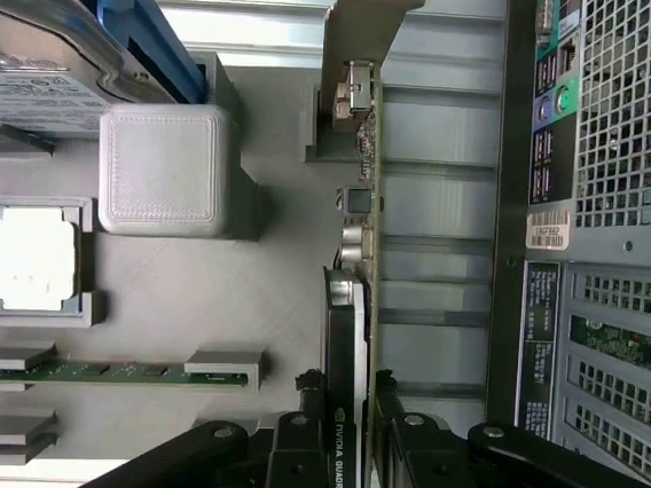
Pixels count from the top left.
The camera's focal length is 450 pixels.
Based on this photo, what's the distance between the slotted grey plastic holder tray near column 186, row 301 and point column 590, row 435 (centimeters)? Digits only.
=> 20.3
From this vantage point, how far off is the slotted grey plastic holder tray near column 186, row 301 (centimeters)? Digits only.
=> 23.6
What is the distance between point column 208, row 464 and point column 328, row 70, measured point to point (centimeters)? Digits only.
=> 12.7
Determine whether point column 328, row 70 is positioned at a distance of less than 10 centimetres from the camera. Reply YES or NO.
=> NO.
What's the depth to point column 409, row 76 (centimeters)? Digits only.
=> 24.3
